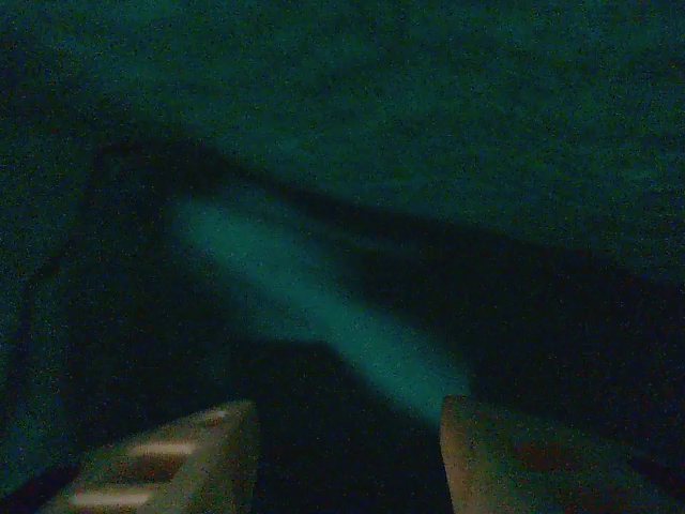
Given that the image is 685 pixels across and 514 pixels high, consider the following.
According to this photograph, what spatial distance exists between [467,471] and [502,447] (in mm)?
13

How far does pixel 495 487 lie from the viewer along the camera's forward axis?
0.208 feet

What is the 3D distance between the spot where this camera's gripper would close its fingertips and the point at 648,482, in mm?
54

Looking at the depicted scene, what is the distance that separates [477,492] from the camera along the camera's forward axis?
0.07m

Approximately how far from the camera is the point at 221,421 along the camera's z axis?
0.08 m

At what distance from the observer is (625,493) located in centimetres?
5.6

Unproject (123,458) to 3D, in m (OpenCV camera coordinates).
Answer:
(-0.036, 0.033, 0.067)

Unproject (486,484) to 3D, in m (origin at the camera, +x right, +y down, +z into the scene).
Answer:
(0.023, 0.037, 0.067)

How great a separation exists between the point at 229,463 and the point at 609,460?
6.1 cm

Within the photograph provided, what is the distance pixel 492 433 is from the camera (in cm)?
7.2

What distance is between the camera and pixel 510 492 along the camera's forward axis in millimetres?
58

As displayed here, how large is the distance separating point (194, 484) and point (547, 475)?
0.05m

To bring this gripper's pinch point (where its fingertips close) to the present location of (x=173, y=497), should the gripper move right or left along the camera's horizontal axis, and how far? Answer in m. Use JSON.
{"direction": "left", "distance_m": 0.024}

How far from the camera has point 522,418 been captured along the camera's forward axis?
77 mm

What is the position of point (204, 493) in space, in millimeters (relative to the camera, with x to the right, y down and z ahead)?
(-20, 34, 60)

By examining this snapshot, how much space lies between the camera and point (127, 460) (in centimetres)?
6.7

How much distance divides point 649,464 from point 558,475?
1.5cm

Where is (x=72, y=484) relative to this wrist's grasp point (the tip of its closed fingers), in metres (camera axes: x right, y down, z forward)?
(-0.040, -0.003, -0.034)

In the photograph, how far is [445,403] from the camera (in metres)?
0.09
